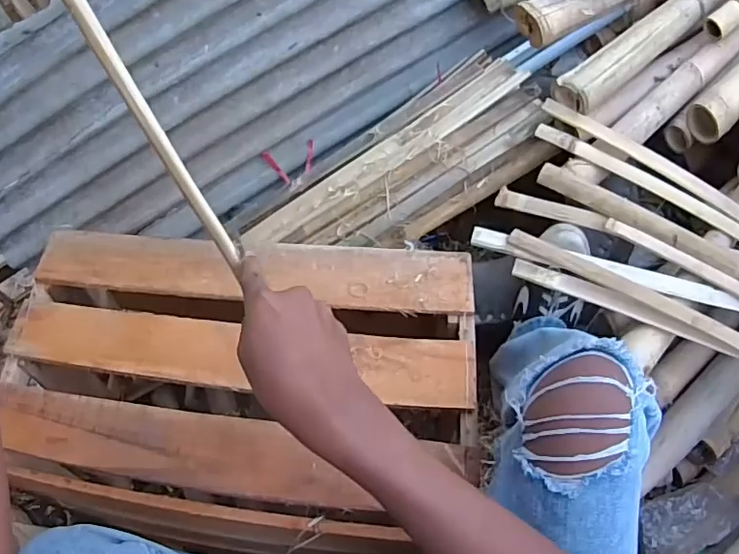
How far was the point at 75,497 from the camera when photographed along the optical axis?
0.59 meters

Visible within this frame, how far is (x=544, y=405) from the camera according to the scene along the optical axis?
459 mm

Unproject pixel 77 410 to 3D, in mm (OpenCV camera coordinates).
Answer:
(-332, 164, 622)

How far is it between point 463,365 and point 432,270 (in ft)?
0.44

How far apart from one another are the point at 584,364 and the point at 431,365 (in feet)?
0.82

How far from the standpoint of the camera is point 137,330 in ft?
2.29

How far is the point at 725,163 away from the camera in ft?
3.08

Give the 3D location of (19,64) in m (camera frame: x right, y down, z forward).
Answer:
(-0.575, -0.356, 0.822)

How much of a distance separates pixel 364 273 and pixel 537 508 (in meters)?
0.39

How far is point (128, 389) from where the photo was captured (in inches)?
40.19

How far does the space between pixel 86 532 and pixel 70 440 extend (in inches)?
6.23

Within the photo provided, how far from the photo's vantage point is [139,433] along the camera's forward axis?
611 millimetres

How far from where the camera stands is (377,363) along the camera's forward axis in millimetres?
684

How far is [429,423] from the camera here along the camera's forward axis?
99.2cm

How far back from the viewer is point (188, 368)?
2.248 ft

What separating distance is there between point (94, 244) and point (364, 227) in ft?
1.47

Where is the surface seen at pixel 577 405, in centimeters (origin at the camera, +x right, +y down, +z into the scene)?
(16.5, 10.0, 44.0)
